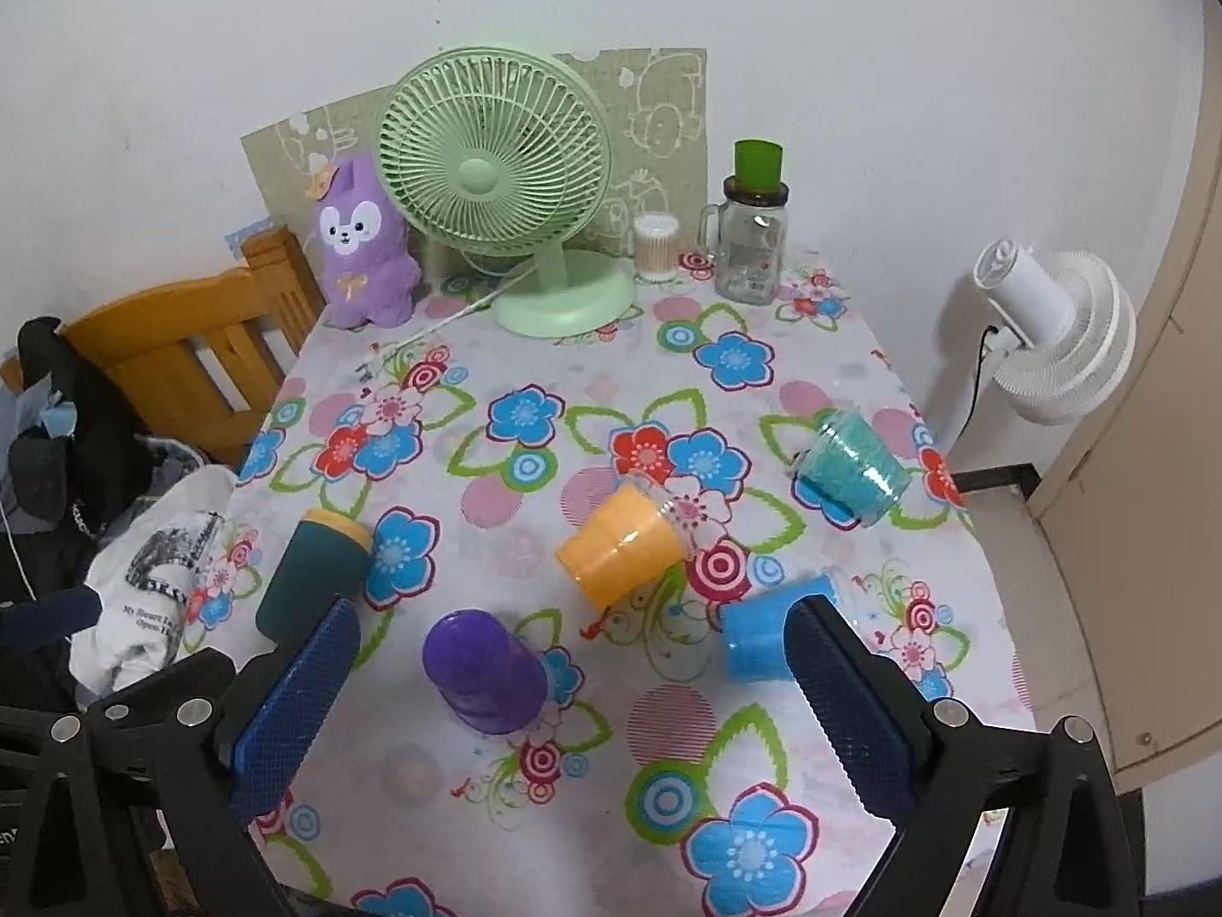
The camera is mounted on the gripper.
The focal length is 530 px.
**If the robot picked up the blue cup seen at (x=758, y=636), which horizontal direction would it need to carry it to reach the purple cup seen at (x=486, y=668)?**
Left

**In this wrist-camera shot, is the orange cup seen at (x=627, y=544) to the right or the left of the teal glitter cup seen at (x=853, y=467)?**
Left

**Is the gripper opening of 0.1 m wide enough to fit around the orange cup seen at (x=627, y=544)? Return a boolean.**
True

**In the picture, does the path from the blue cup seen at (x=758, y=636) to the teal glitter cup seen at (x=853, y=467) go down or up?**
Up

